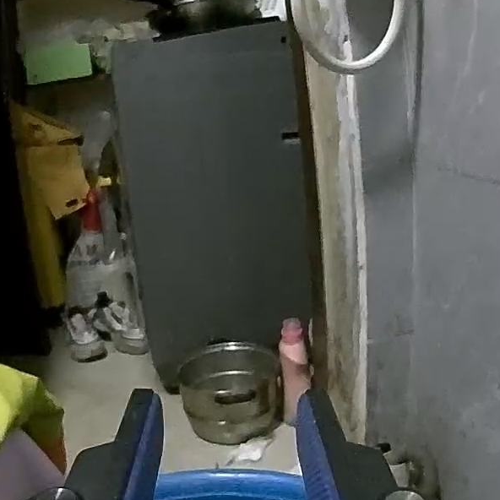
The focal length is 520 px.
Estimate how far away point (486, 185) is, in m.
0.59
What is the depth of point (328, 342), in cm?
92.7
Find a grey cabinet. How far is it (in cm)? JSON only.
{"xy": [214, 205], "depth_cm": 115.7}
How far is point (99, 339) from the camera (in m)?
1.56
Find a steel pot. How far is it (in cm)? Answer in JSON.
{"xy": [227, 391], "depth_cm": 104.8}
